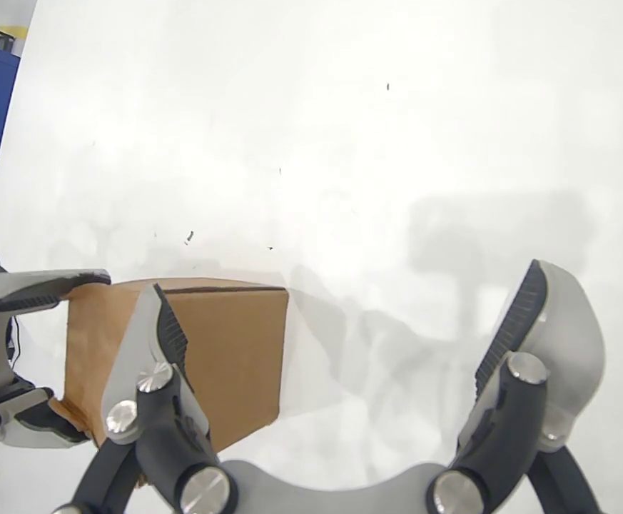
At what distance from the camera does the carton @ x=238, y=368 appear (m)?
About 0.17 m
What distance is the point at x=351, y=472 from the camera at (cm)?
About 17 cm
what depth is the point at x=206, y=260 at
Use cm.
About 24 cm
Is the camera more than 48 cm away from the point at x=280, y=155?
No
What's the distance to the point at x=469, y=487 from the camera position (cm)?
About 5 cm
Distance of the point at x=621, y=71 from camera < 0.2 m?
Yes
